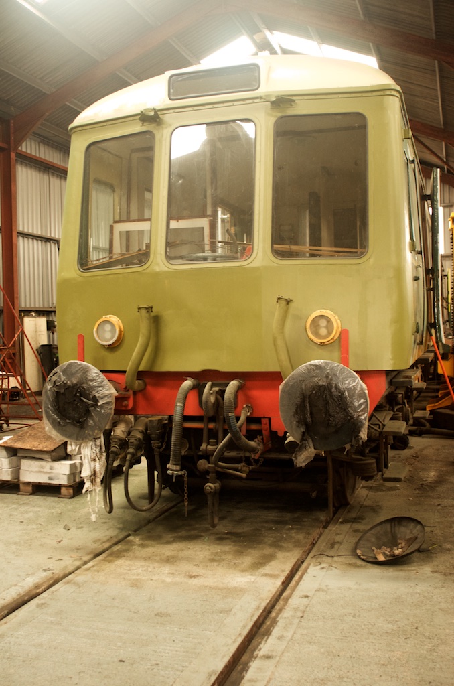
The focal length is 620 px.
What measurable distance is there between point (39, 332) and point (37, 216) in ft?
10.4

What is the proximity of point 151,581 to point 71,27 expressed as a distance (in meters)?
9.97

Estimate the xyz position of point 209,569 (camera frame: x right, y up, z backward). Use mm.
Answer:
(-107, -1415, -3881)

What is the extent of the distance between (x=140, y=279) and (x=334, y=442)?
174cm

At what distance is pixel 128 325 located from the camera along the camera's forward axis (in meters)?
4.34

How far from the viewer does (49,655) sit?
2.88 metres

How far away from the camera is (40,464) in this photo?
5.66 metres

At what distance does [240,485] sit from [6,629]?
211 centimetres

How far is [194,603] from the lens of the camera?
3.39 m

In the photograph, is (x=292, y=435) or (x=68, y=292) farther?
(x=68, y=292)

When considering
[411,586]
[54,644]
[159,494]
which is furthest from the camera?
[159,494]

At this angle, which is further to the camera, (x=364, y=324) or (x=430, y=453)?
(x=430, y=453)

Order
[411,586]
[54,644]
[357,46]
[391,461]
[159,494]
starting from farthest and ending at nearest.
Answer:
[357,46] → [391,461] → [159,494] → [411,586] → [54,644]

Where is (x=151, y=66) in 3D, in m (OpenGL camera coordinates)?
(-1.54, 5.63, -12.68)

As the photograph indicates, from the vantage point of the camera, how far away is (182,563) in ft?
13.1

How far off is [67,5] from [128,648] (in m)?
10.1

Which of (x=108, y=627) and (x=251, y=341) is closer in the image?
(x=108, y=627)

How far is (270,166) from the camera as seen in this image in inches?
161

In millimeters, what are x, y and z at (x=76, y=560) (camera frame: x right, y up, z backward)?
(-989, -1423, -4070)

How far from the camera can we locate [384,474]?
15.5 feet

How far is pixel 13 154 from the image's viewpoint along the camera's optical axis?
44.1 ft

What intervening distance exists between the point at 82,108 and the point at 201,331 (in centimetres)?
1155

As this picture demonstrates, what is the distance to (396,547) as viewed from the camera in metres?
4.11
